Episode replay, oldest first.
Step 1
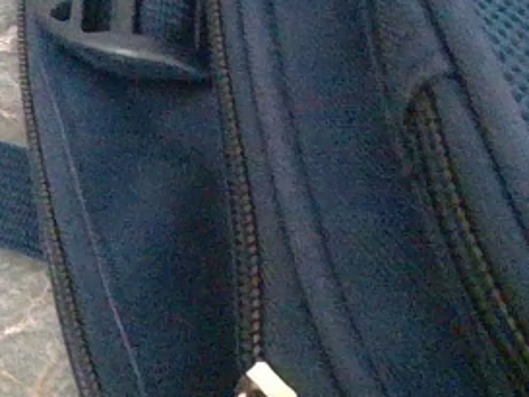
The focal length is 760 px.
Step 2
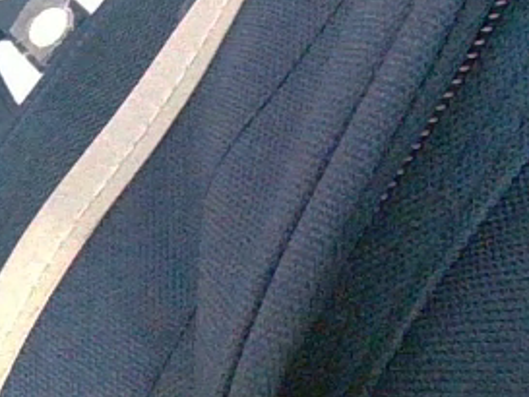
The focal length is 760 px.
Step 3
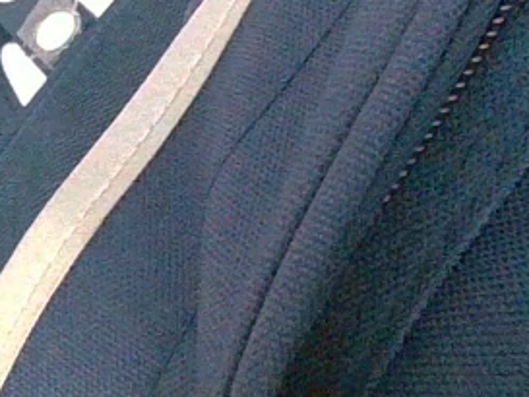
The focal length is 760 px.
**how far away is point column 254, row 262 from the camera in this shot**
That's 8.3 cm.

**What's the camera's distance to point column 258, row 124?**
About 10.1 cm.

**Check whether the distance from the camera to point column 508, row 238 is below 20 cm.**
Yep.

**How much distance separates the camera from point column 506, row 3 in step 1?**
Roughly 11.0 cm.

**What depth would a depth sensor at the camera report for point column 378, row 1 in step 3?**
Depth: 9.0 cm.

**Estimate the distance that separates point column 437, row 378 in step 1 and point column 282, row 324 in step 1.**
approx 2.3 cm

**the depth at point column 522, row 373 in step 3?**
8.7 cm or so.

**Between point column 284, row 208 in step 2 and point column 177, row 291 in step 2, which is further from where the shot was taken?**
Point column 177, row 291 in step 2 lies farther out.

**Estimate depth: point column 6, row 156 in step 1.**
The camera is 17.6 cm from point column 6, row 156 in step 1.

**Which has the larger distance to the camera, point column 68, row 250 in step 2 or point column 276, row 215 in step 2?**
The farther one is point column 68, row 250 in step 2.

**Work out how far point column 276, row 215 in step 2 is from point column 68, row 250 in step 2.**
Around 4.5 cm.

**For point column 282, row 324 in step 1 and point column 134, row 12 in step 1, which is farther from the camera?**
Point column 134, row 12 in step 1 is the more distant one.

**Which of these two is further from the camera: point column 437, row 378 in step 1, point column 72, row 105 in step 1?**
My answer is point column 72, row 105 in step 1.

